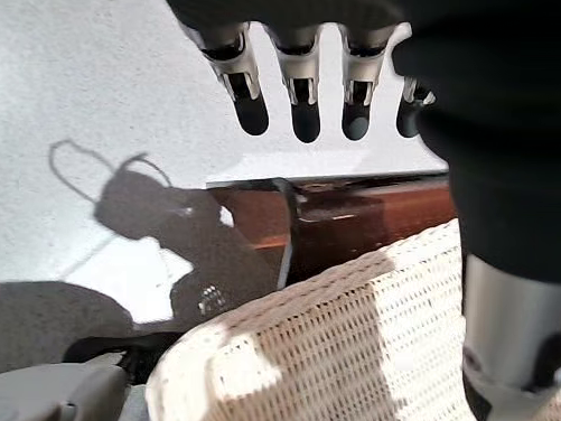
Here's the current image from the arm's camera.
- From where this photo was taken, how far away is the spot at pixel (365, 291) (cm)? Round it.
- Its depth is about 28 cm.
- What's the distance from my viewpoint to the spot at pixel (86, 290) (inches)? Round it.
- Maybe 23 in.
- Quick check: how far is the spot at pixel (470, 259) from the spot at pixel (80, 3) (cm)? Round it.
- Around 75 cm.
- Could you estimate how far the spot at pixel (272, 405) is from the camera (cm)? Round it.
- It's about 24 cm away.
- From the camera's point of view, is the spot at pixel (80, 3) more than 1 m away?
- no
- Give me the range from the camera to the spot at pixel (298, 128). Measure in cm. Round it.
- About 20 cm.
